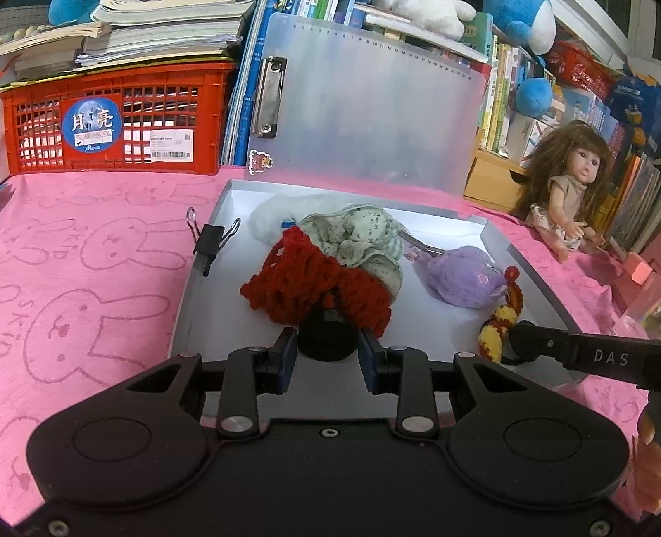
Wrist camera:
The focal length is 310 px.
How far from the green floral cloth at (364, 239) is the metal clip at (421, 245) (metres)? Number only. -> 0.100
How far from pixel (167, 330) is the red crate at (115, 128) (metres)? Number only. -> 0.310
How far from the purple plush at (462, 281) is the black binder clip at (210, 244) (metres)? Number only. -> 0.192
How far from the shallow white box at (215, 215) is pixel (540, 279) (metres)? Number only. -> 0.307
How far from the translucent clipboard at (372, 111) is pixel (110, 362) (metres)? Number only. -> 0.394
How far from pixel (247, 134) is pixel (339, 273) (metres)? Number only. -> 0.279
